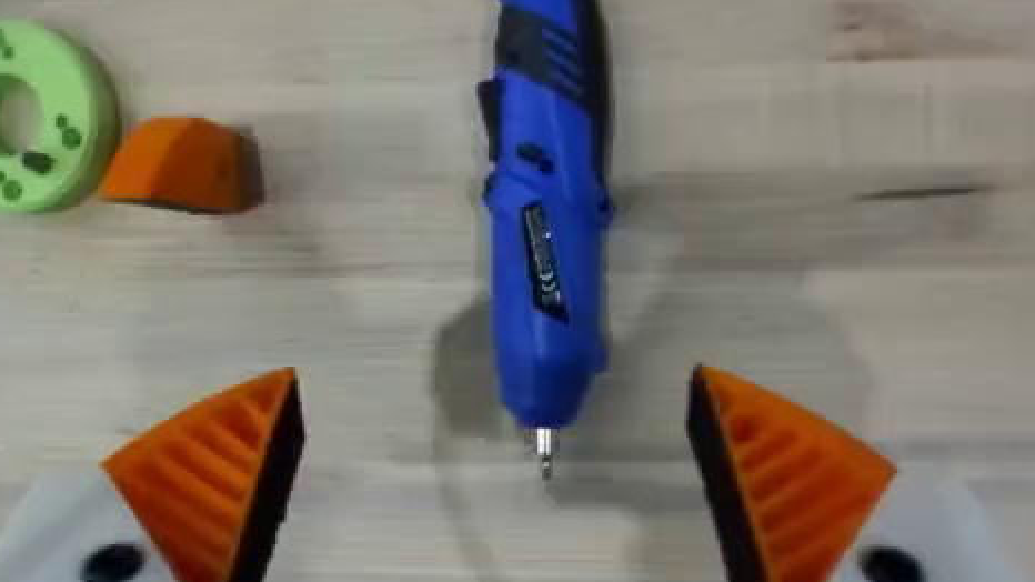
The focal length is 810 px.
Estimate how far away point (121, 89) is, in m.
0.39
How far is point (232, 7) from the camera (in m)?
0.38
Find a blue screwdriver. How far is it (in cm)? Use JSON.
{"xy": [543, 98], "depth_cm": 33.2}
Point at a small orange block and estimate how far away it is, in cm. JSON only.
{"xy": [187, 161], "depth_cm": 33.0}
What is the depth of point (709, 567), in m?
0.38
